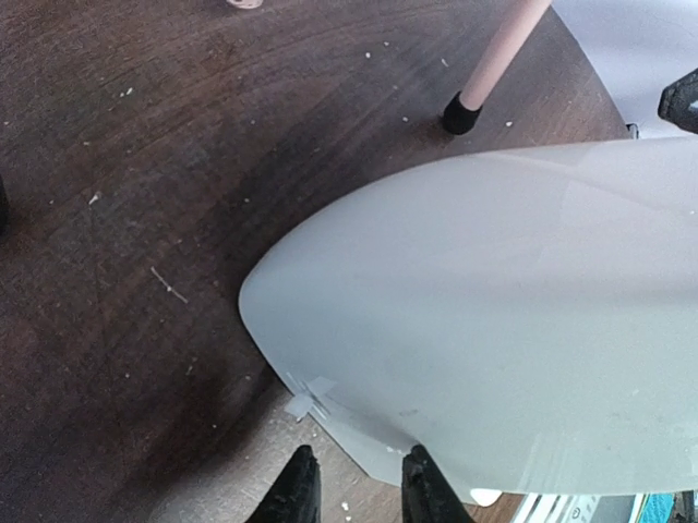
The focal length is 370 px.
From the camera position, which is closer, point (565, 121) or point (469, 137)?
point (469, 137)

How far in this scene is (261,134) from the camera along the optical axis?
0.147 metres

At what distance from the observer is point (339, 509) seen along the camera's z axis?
0.138 m

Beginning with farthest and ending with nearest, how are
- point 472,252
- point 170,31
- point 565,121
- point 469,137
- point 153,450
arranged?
point 565,121 → point 469,137 → point 170,31 → point 153,450 → point 472,252

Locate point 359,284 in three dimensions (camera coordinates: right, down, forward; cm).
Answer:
(0.0, 0.3, 8.5)

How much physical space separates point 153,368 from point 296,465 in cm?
6.8

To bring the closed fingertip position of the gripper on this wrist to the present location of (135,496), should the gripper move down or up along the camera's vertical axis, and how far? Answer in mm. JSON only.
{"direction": "down", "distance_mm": 28}

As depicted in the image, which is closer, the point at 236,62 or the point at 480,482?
the point at 480,482

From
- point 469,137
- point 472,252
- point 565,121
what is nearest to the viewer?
point 472,252

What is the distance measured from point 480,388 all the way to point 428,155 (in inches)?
6.00

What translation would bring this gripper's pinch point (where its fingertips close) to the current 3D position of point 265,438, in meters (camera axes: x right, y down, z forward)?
(-0.037, 0.011, 0.036)

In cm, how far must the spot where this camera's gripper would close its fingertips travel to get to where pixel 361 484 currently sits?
6.6

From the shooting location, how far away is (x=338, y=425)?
0.419 feet

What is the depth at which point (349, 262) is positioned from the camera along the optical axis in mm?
89

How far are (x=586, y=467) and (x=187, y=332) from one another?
0.129 m

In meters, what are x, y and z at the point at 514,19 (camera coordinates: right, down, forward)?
(0.066, -0.108, 0.121)

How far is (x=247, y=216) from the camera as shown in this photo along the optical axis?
5.48 inches

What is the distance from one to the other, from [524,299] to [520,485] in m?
0.055

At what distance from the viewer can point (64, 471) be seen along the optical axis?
0.288 ft

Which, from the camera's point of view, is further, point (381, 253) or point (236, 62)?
point (236, 62)

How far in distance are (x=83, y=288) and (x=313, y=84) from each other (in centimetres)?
13.7

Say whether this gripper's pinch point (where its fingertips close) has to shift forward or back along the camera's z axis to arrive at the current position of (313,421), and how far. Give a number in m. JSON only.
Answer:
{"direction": "forward", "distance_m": 0.046}

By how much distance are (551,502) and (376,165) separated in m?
0.267

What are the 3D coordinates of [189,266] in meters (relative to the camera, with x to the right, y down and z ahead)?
(-0.062, -0.002, 0.125)

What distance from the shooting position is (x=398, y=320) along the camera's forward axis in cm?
7.9

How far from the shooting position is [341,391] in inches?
4.32

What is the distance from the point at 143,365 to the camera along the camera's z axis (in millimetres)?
111
